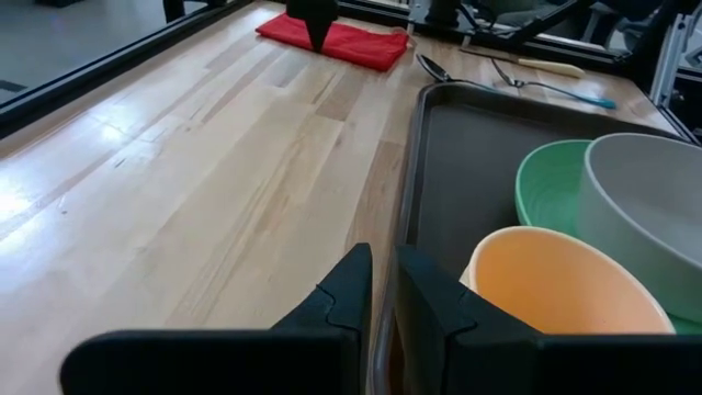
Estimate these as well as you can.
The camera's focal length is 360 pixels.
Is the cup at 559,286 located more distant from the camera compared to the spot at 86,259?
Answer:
no
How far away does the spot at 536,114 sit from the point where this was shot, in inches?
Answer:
18.4
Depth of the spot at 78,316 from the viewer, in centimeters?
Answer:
20.9
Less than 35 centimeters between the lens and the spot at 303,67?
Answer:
no
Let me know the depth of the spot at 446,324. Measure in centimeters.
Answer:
6.4
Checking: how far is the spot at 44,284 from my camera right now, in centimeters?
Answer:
22.1
